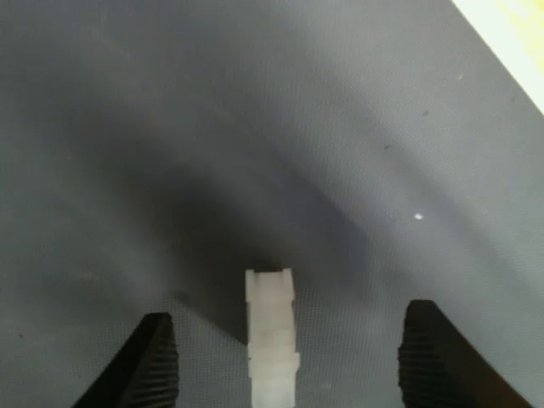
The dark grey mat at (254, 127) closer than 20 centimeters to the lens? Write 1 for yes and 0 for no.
1
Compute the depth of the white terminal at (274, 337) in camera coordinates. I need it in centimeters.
11.2 centimeters
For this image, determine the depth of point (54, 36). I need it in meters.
0.107 meters
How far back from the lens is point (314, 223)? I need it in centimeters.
12.2 centimeters
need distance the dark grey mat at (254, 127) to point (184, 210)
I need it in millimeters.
26 millimeters
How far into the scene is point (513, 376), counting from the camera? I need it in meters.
0.138 meters
